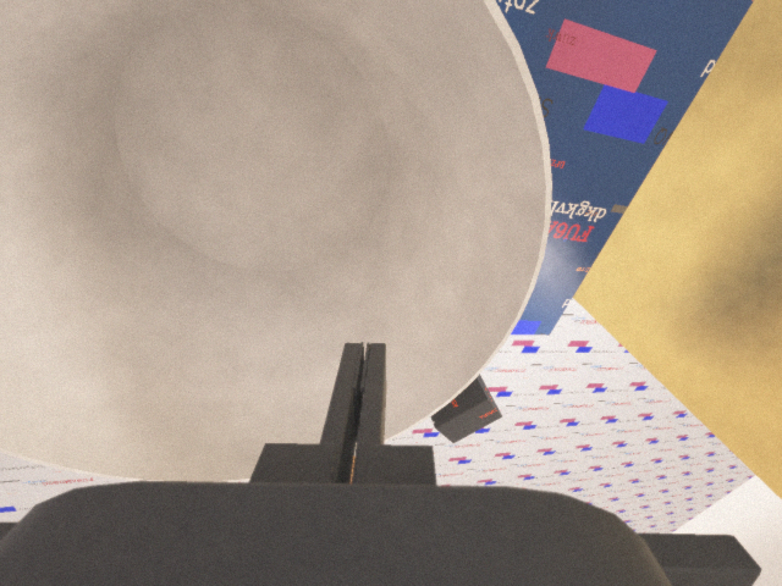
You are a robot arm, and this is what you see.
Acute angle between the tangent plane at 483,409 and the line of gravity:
89°
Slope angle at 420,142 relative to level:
78°
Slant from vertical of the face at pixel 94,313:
9°
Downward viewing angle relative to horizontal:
51°
